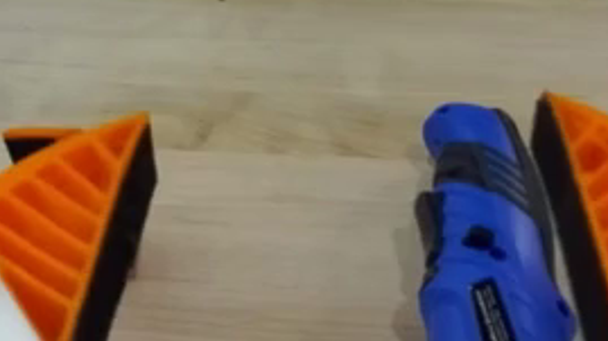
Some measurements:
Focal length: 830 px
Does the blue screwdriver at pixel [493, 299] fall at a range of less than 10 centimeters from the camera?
no
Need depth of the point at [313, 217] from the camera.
approx. 38.2 centimeters
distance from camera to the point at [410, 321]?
approx. 34.3 centimeters
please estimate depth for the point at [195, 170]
approx. 40.5 centimeters
